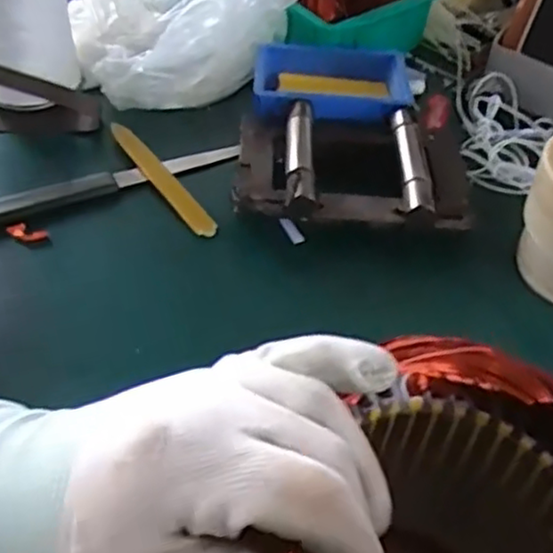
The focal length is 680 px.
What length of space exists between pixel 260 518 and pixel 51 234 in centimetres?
40.8

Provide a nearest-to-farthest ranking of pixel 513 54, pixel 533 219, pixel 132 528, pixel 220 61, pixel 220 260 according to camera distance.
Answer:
pixel 132 528
pixel 533 219
pixel 220 260
pixel 220 61
pixel 513 54

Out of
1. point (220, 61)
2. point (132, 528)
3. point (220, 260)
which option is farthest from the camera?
point (220, 61)

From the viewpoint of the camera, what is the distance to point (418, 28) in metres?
0.756

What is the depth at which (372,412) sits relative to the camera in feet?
0.947

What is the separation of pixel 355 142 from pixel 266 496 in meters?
0.464

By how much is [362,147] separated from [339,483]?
451 mm

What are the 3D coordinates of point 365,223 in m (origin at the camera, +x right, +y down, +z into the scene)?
(0.072, -0.044, 0.554)

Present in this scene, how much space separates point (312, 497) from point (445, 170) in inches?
17.90

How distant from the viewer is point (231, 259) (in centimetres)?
57.5

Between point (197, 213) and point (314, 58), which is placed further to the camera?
point (314, 58)

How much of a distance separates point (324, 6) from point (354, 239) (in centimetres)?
29.7

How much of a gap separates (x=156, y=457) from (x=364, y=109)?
487 millimetres

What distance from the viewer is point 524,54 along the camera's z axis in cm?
69.8

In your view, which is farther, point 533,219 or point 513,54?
point 513,54

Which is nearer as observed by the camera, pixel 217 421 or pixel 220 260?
pixel 217 421

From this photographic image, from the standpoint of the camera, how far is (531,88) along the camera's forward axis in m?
0.704

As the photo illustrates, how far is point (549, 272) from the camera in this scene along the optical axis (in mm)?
523

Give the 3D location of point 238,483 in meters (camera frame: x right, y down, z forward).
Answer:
(-0.012, 0.061, 0.205)

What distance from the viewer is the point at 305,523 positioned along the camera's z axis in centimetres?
20.2

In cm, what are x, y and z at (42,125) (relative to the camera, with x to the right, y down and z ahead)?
(-23.2, -15.0, 65.1)

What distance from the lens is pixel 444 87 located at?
0.739m

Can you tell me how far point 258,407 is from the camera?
0.227 m
